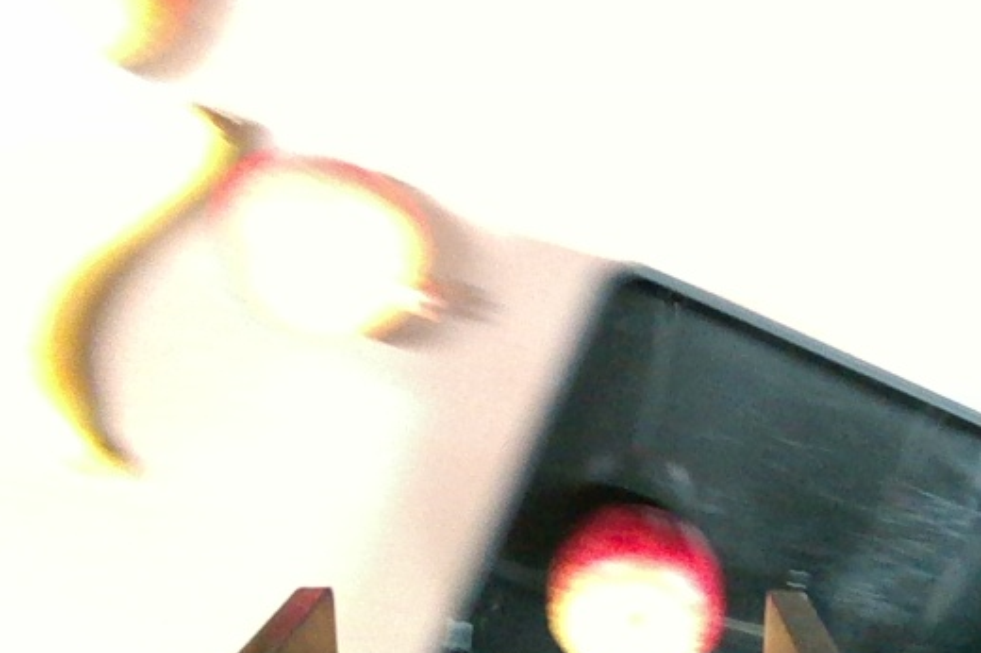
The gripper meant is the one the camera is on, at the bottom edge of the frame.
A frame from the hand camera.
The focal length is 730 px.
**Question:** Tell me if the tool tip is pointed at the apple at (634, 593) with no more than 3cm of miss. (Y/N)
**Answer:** N.

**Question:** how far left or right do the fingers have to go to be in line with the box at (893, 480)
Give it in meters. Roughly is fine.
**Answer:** Right 0.16m.

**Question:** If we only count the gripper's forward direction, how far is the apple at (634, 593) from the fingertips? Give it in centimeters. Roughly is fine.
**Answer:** 14cm.

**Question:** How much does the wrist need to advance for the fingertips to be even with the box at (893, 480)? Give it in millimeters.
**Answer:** 195mm.

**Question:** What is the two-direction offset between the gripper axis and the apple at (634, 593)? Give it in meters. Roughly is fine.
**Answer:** Right 0.03m / down 0.05m.

